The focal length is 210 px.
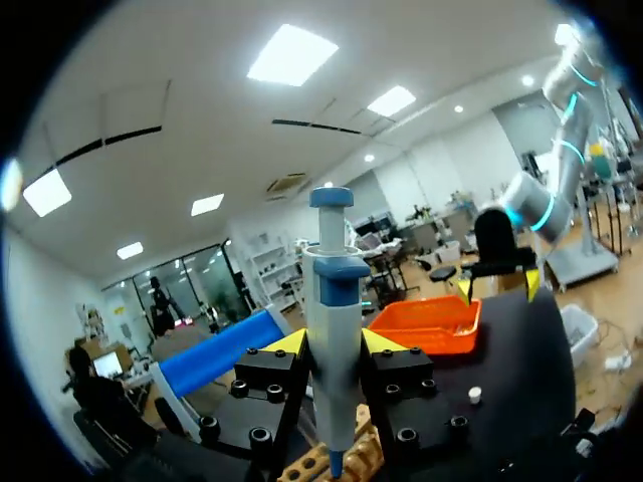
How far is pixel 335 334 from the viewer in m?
0.08

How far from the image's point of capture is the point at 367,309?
275.8 cm

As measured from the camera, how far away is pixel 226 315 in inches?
209.42

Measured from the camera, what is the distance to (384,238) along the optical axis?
17.587 ft

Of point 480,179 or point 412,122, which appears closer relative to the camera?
point 412,122

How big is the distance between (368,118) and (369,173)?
9.864 ft

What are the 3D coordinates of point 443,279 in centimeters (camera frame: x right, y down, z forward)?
(108.8, 27.7, 187.7)

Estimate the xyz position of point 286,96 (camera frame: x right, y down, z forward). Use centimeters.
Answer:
(-46.2, -157.7, 172.4)

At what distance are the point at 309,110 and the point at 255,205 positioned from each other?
124.35 inches

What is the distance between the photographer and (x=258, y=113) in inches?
71.10

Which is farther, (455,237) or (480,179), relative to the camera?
(480,179)

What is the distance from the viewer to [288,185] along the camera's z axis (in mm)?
4475

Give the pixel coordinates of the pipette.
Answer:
(332, 301)

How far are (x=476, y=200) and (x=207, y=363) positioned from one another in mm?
5241

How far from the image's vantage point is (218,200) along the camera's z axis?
345.3cm

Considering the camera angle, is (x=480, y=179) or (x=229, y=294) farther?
(x=229, y=294)

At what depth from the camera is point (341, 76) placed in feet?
5.47

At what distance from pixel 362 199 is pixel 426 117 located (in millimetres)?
3373
